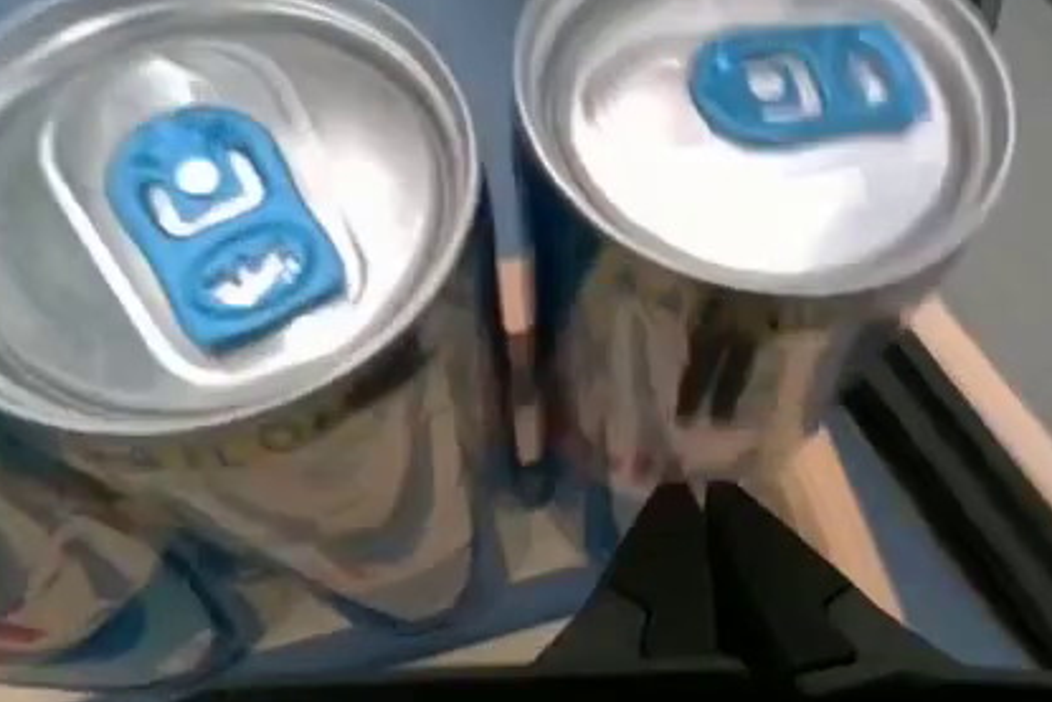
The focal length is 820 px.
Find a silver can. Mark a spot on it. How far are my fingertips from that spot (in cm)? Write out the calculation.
Where the fingertips would meet: pixel (709, 520), depth: about 10.9 cm
Silver can: pixel (178, 236), depth: about 7.3 cm
Forward = object depth - fingertip depth = 7.3 - 10.9 = -3.6 cm
Right of the fingertips: about -5.1 cm
Down from the fingertips: about -3.1 cm
Straight-line distance = sqrt(forward^2 + right^2 + down^2) = sqrt((-3.6)^2 + (-5.1)^2 + (-3.1)^2) = 7.0 cm
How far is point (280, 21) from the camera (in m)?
0.083
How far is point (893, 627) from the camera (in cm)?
6.8
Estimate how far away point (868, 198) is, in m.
0.077
